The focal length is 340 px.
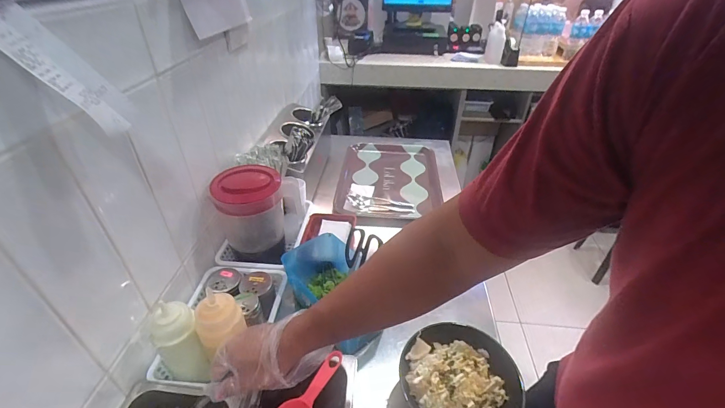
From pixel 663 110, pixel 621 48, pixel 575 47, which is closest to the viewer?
pixel 663 110

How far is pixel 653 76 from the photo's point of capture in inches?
7.65

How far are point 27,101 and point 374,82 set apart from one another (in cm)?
152.3

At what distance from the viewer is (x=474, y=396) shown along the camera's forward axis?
0.51 meters

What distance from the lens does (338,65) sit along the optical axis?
5.533 ft

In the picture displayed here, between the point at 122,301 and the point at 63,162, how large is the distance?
21.8 centimetres

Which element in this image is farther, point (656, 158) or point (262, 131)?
point (262, 131)

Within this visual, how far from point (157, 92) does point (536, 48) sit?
167.2cm

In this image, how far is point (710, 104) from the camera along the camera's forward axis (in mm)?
176

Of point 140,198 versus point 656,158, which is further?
point 140,198

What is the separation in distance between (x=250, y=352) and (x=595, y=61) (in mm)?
465

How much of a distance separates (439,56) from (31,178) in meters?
1.75

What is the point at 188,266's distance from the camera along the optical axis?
26.57 inches

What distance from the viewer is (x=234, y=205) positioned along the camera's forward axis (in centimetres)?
64.2

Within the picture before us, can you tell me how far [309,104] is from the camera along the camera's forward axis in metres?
1.70

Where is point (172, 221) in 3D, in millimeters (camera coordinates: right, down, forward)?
(-332, 30, 596)

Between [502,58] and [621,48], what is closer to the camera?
[621,48]

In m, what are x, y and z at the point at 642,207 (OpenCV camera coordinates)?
(0.184, 0.002, 0.225)

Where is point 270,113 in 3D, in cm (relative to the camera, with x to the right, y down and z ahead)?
(-39.5, -38.7, 146.6)

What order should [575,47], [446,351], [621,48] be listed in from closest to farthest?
[621,48] < [446,351] < [575,47]

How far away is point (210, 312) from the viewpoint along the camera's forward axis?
0.48 m

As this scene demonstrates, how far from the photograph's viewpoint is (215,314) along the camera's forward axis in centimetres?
48.5

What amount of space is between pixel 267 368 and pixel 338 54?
1.59m
